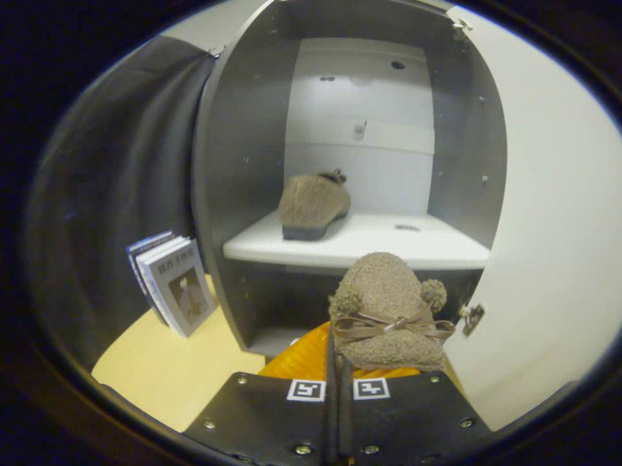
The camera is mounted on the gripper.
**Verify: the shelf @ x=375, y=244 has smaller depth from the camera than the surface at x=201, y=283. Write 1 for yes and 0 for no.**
1

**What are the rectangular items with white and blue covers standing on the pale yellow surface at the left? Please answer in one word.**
Books

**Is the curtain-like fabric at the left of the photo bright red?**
No, the fabric is dark in colour.

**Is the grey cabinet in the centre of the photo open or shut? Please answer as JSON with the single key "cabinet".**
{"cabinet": "open"}

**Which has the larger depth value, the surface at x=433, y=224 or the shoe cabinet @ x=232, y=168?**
The surface at x=433, y=224

